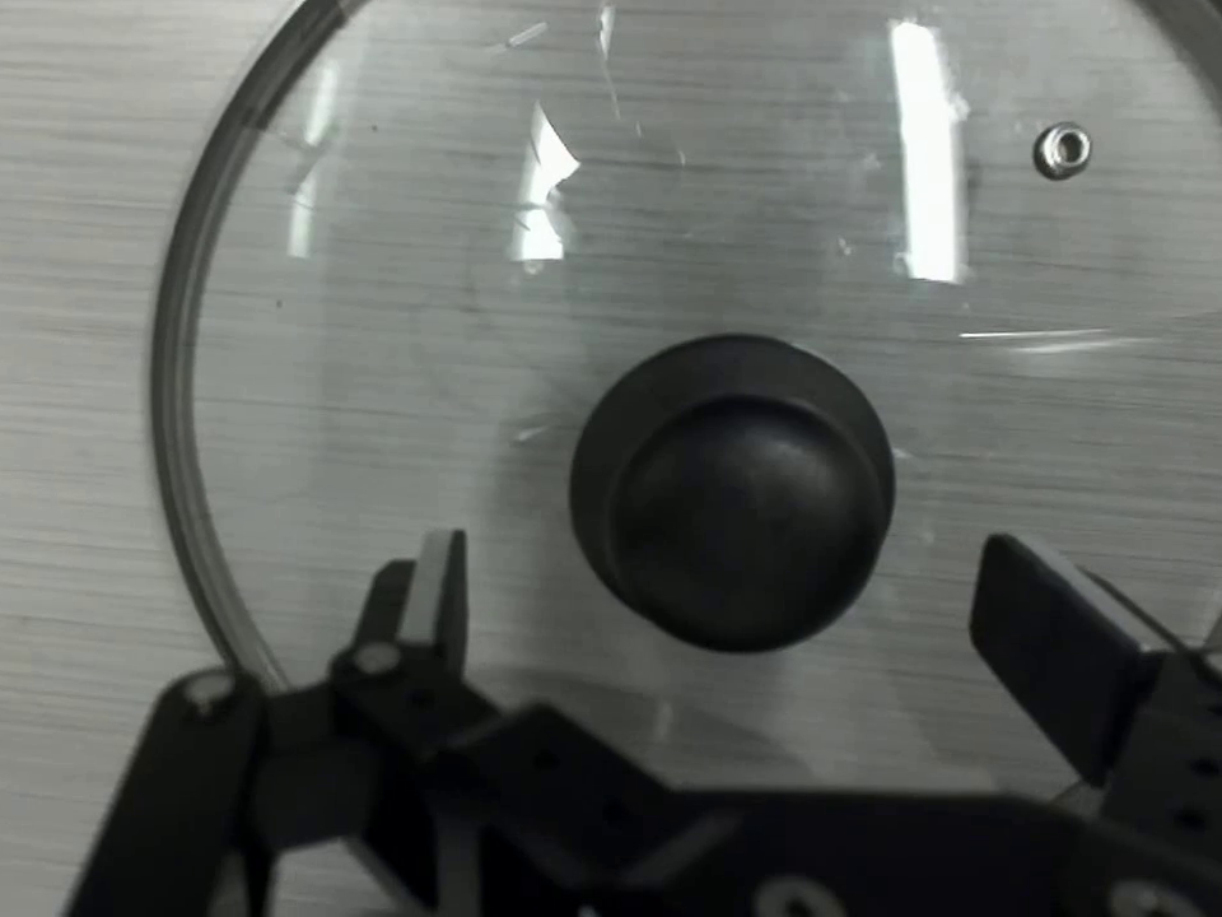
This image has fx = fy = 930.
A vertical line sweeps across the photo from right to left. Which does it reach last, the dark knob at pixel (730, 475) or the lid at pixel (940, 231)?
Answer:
The dark knob
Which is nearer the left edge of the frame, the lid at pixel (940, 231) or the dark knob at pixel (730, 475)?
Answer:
The dark knob
